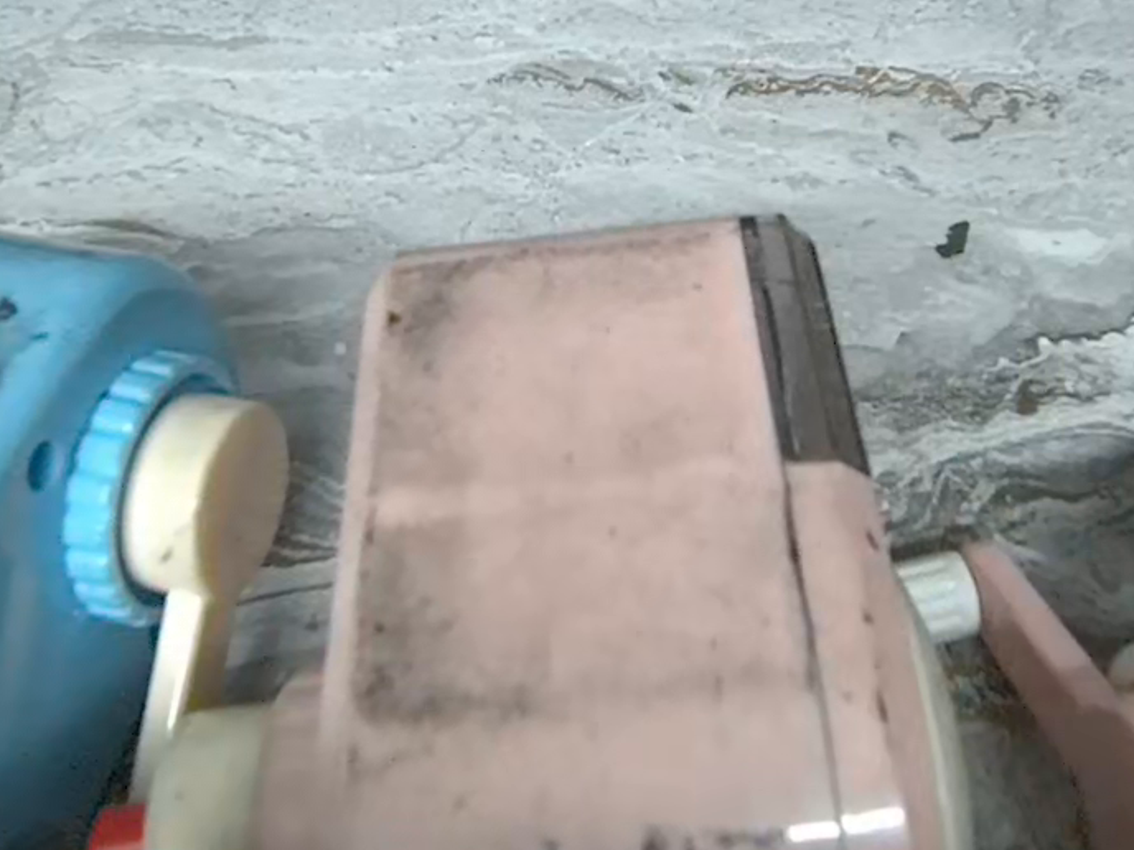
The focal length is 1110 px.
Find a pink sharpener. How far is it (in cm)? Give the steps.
Location: (587, 575)
Edge pixels: (152, 788), (917, 613)
Size in pixels = √((917 − 152)² + (788 − 613)²) = 785 px
Physical size ≈ 7.7 cm
Depth = focal length × physical size / size in pixels = 1110 × 7.7 / 785 = 10.9 cm
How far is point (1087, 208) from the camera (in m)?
0.22
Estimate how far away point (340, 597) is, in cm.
10.9
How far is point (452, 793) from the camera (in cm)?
9.7
